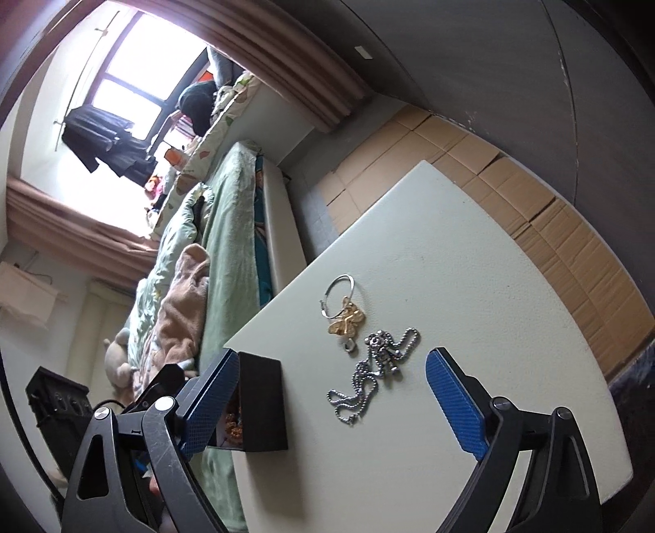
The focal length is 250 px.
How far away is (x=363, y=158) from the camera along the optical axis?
1.102m

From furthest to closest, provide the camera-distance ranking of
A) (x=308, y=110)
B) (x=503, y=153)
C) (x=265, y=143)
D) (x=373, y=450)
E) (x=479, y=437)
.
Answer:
1. (x=265, y=143)
2. (x=308, y=110)
3. (x=503, y=153)
4. (x=373, y=450)
5. (x=479, y=437)

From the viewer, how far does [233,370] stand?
0.332 feet

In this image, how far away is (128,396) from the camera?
42.69 inches

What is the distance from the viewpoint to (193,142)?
172.2cm

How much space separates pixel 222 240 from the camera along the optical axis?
0.674 meters

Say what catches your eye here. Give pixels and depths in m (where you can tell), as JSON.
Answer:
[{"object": "chain", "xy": [372, 368]}, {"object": "box", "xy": [261, 406], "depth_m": 0.246}, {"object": "charm", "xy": [346, 315], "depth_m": 0.246}]

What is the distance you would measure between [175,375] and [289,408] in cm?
15.6

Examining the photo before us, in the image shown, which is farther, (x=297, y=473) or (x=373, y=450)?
(x=297, y=473)

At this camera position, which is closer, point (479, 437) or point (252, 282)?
point (479, 437)

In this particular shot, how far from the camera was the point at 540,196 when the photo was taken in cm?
48.1

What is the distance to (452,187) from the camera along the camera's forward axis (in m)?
0.207

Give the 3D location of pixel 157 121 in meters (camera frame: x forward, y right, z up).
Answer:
(1.662, -1.724, 1.595)

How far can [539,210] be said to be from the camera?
0.478 metres

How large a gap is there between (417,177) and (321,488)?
336 millimetres

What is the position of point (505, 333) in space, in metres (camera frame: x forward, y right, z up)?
(0.141, 0.120, -0.035)

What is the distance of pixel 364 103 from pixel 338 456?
172.2cm

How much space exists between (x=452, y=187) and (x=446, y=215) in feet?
0.102
